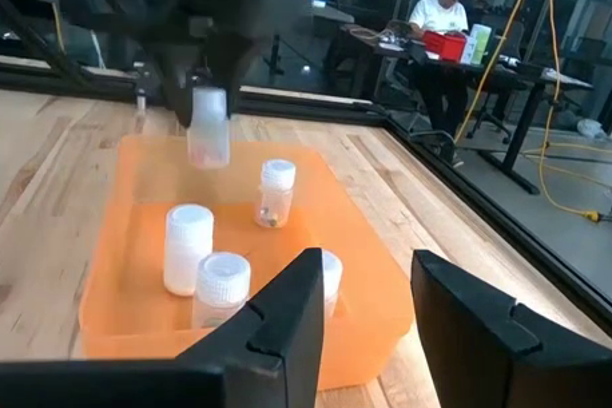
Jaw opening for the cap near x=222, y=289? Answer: About 29mm
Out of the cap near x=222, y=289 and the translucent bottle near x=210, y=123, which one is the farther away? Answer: The translucent bottle
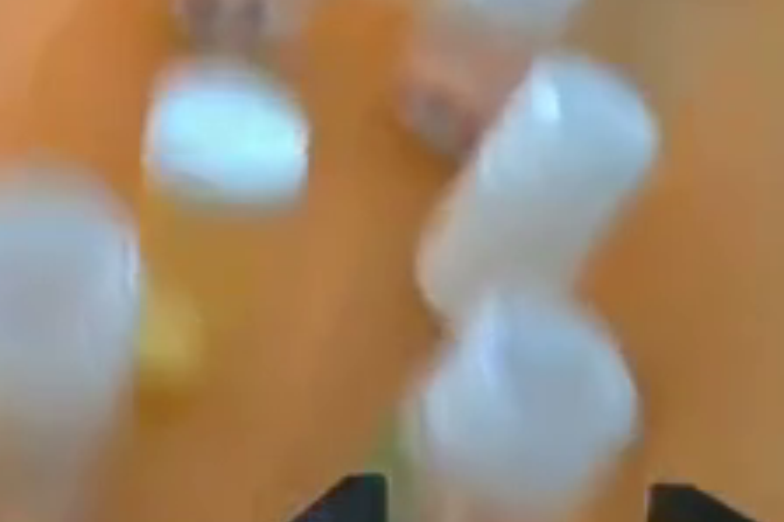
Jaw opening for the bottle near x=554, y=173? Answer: About 31mm
